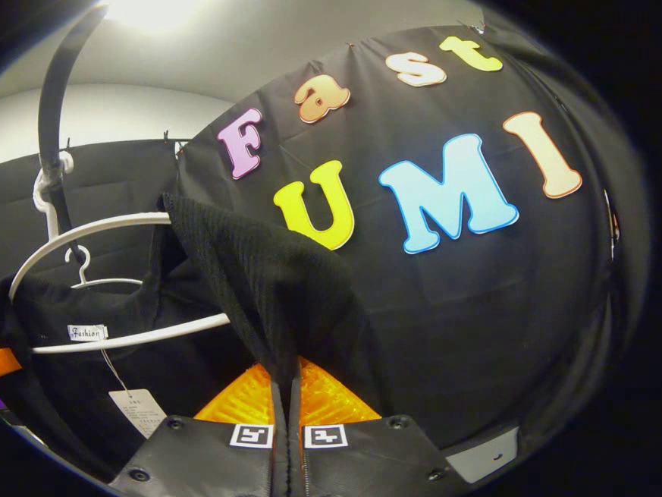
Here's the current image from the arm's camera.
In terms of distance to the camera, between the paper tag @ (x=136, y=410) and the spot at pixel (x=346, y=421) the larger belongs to the paper tag @ (x=136, y=410).
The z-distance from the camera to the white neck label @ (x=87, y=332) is 104 mm.
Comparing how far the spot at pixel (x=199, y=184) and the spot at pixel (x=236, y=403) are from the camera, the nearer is the spot at pixel (x=236, y=403).
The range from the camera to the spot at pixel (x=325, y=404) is 83 mm.
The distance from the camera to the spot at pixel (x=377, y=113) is 683 mm.
